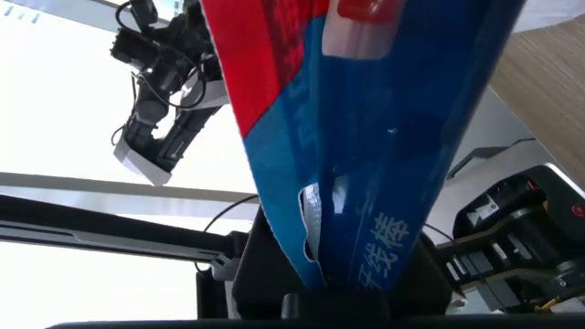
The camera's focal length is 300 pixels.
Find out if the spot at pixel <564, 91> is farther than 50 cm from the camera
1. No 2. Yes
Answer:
1
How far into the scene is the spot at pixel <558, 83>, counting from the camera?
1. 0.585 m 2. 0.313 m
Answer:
2
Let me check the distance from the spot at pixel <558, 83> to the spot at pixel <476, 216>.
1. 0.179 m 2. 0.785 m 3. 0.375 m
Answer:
2
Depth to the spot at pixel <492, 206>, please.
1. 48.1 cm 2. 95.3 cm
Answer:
2
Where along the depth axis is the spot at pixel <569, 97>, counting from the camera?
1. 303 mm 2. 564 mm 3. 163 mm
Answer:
1
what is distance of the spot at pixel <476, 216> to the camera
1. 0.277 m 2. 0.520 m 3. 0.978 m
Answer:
3
